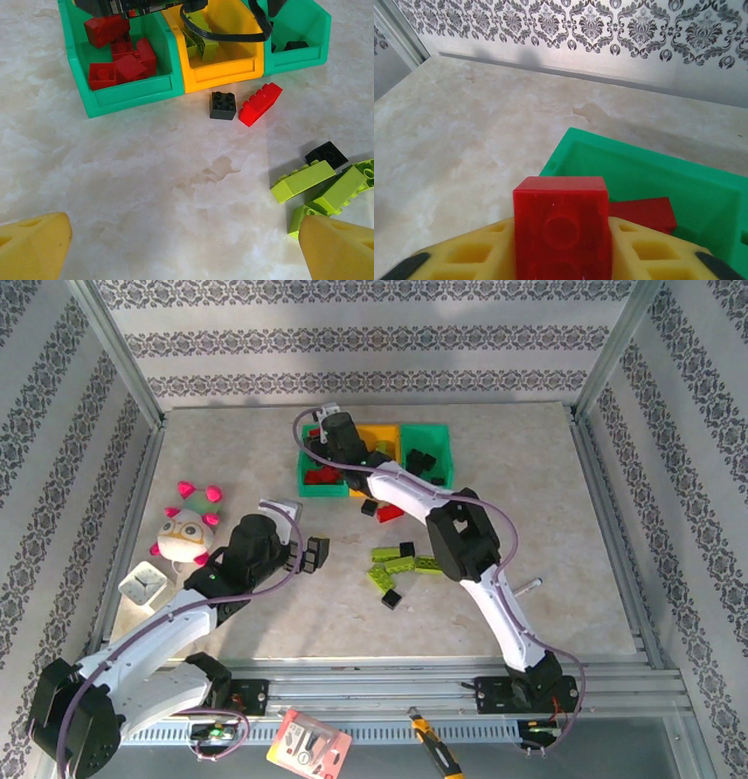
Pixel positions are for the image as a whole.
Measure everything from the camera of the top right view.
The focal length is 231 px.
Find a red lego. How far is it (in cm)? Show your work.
Position in the image: (561, 204)
Edges: (515, 228), (608, 228)
Size in the image = 608 − 515 = 93 px
Real size ≈ 3.2 cm
Depth = focal length × real size / size in the image = 231 × 3.2 / 93 = 7.9 cm
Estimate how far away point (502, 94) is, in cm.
33.9
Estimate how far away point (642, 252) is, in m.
0.070
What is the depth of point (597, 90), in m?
0.306
